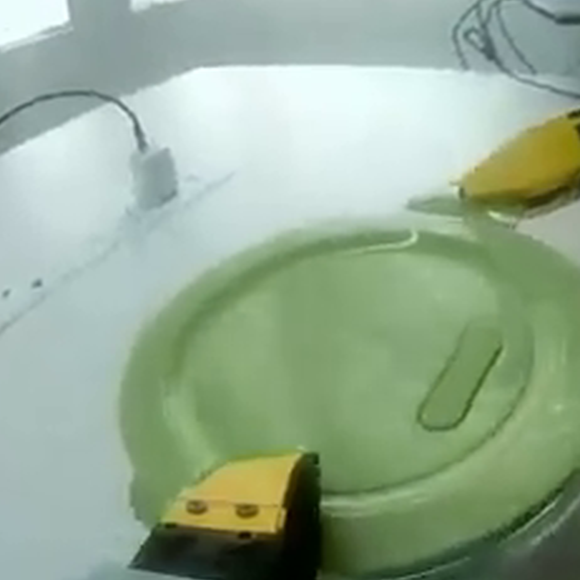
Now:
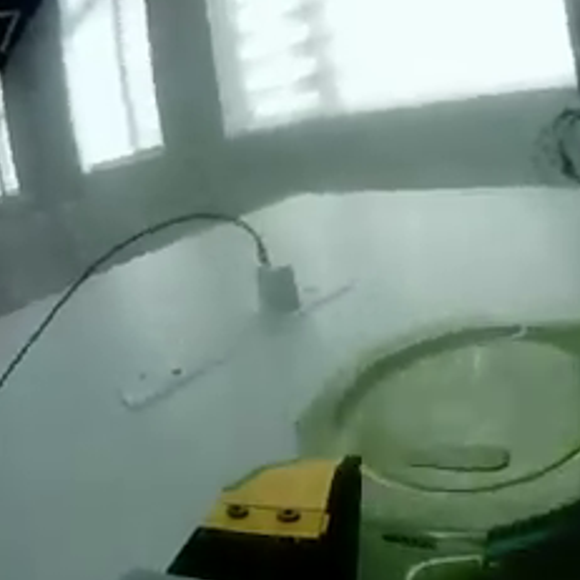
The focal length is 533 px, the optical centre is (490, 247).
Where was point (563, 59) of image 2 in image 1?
out of view
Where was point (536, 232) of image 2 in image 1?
[448, 116]
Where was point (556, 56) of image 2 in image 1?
out of view
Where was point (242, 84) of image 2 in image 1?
out of view
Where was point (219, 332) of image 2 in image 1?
[87, 231]
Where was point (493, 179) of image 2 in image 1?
[405, 56]
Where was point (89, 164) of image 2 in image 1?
out of view
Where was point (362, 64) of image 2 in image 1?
out of view
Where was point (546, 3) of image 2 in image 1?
out of view
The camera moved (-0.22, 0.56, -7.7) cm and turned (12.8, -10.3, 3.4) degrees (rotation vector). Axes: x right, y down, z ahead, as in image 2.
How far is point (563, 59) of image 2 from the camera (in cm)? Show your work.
In image 1: out of view, so can't triangulate
Estimated depth ≈ 137.8 cm
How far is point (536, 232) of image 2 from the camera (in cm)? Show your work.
In image 1: (448, 116)
Lens distortion: small
Without the rotation = (448, 116) rotated by (-12.8, 10.3, -3.4) degrees = (540, 238)
Disparity in y = 238 - 232 = 6 px, too small to triangulate
Estimated depth ≈ 71.2 cm
